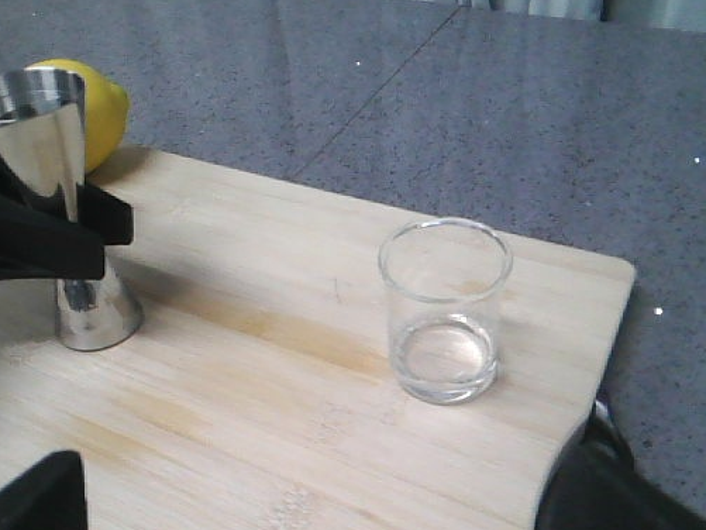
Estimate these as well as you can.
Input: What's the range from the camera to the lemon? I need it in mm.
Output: 401
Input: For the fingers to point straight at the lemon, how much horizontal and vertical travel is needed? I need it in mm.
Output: left: 125 and up: 42
